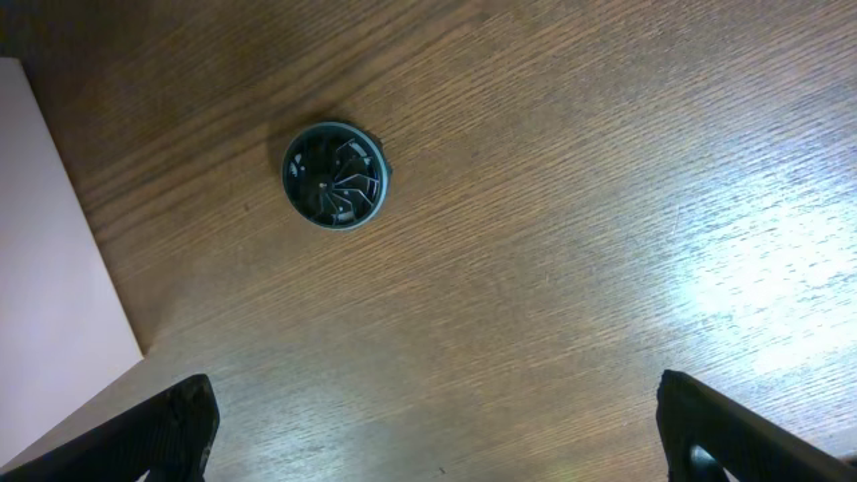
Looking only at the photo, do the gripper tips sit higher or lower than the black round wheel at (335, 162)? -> Lower
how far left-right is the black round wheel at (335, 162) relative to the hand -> Left by 4.3 centimeters
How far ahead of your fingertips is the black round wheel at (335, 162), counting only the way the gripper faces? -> Roughly 13.1 centimeters
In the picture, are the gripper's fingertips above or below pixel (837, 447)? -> Above
